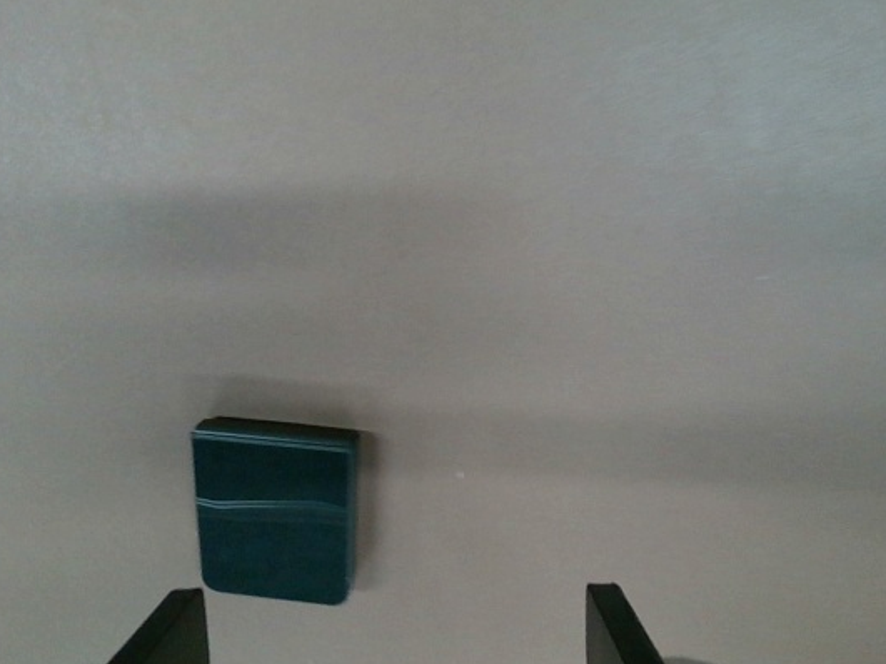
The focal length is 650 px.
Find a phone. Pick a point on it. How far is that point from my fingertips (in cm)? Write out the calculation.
Where the fingertips would meet: at (396, 598), depth: about 16.4 cm
Phone: at (277, 513), depth: about 29.2 cm
Forward = object depth - fingertip depth = 29.2 - 16.4 = 12.8 cm
Right of the fingertips: about -6.2 cm
Down from the fingertips: about 0.8 cm
Straight-line distance = sqrt(forward^2 + right^2 + down^2) = sqrt(12.8^2 + (-6.2)^2 + 0.8^2) = 14.2 cm
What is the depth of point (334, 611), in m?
0.324
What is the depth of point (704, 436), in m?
0.276
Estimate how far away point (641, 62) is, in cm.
23.5
